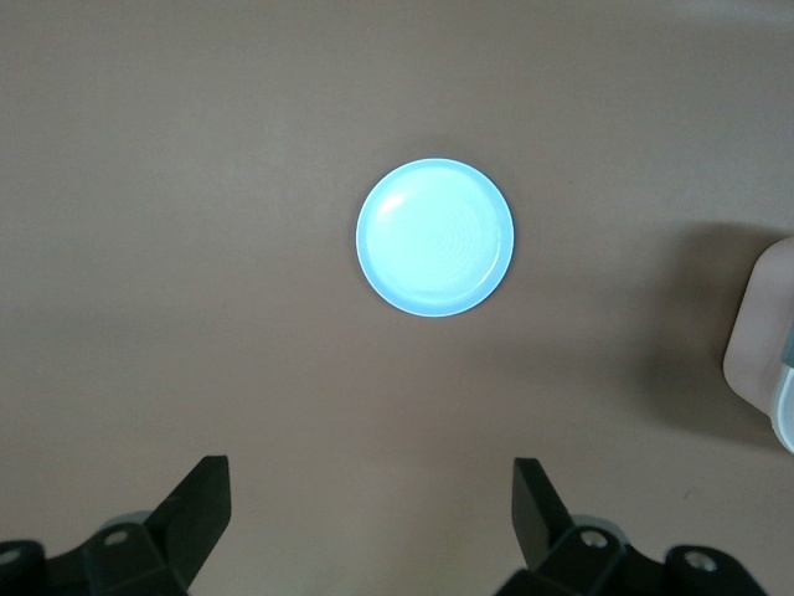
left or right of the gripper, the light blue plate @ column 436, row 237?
right

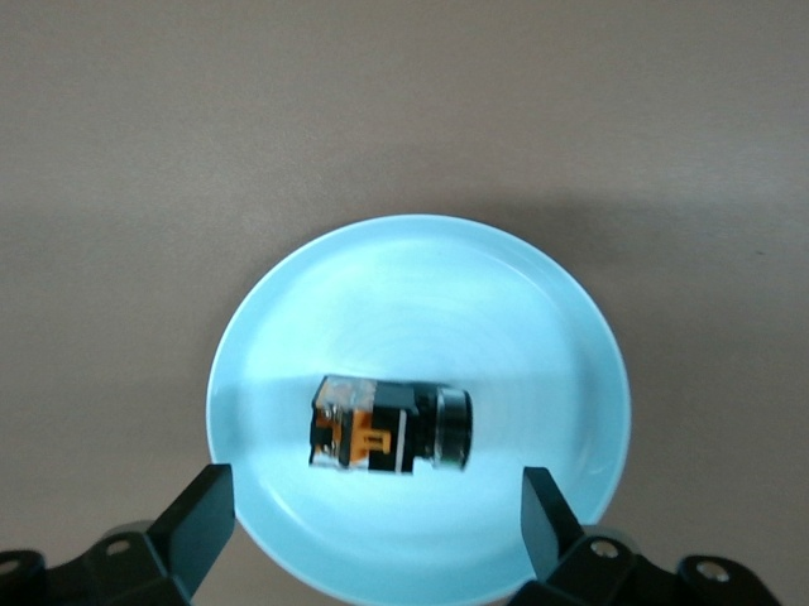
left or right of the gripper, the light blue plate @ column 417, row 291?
right

